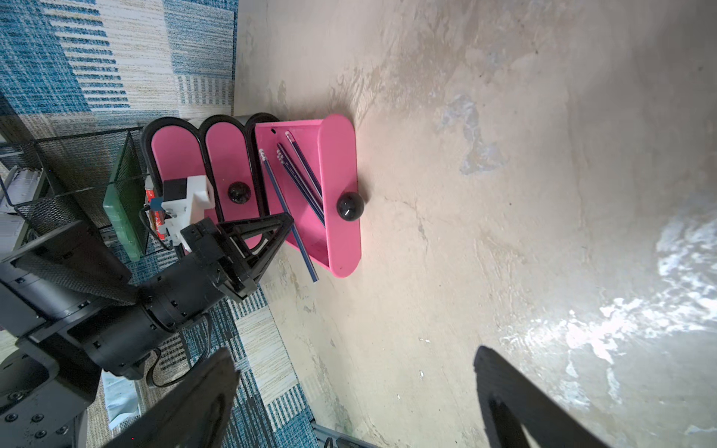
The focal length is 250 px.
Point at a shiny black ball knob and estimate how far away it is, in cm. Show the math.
Location: (349, 206)
Edge pixels: (337, 206), (364, 206)
Apparent span = 364 - 337 = 27 px
True span: about 3.0 cm
Depth = focal length * true span / apparent span = 250 * 3.0 / 27 = 27.8 cm
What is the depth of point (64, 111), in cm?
47.0
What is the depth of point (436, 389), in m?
0.286
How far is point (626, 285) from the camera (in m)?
0.140
